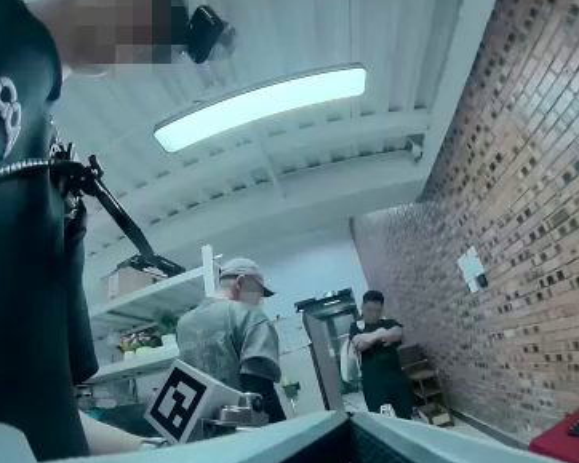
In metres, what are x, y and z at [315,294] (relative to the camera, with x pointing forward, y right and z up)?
(4.564, 0.484, -1.204)

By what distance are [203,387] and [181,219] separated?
254.1 centimetres

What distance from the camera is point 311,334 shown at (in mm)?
2505

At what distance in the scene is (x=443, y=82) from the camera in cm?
143.9

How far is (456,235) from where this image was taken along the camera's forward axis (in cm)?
168.0

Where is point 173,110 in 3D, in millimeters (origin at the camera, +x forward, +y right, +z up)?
(1673, -811, 843)

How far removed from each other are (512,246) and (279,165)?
2.00 meters

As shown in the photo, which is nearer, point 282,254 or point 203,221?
point 203,221

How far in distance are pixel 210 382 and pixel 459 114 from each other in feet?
6.24

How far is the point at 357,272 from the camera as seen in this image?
4.60 meters

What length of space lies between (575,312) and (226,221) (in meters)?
2.60

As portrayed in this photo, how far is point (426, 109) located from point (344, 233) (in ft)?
11.08

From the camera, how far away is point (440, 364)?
229.0 centimetres

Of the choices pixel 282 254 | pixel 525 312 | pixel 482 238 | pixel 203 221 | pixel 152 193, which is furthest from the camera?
pixel 282 254

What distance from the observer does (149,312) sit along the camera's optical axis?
1742 mm

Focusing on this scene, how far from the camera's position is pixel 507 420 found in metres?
0.98

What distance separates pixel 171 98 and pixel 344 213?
1722 millimetres

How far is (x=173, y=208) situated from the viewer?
2.48 m

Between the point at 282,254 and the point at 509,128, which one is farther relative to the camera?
the point at 282,254

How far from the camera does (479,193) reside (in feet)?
4.30

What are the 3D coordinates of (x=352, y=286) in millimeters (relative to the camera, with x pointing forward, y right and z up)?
(4491, 1201, -1047)

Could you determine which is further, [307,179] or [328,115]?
[307,179]

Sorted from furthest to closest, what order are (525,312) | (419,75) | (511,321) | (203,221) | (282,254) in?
(282,254) > (203,221) > (419,75) > (511,321) > (525,312)
